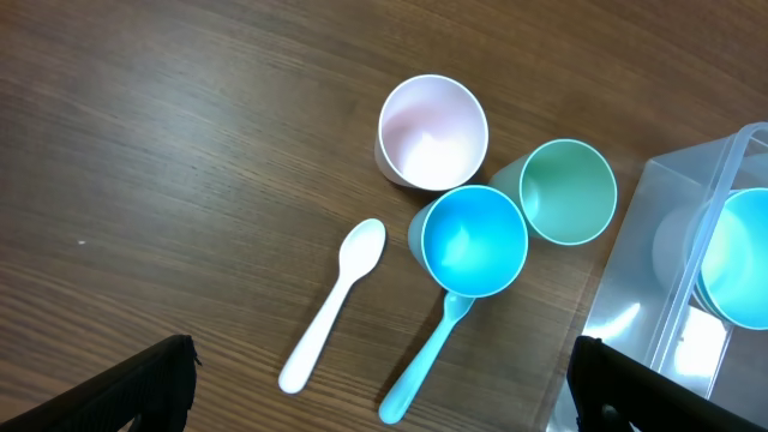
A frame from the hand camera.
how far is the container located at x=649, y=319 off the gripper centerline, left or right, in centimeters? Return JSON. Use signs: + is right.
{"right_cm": 20.2}
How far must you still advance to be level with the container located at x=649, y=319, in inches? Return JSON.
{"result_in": 6.2}
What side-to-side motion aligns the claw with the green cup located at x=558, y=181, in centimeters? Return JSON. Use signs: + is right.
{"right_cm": 14.9}
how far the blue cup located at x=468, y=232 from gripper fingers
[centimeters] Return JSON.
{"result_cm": 25.0}
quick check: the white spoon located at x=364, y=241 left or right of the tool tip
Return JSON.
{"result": "left"}
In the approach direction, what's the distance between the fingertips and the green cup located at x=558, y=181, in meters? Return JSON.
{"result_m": 0.241}
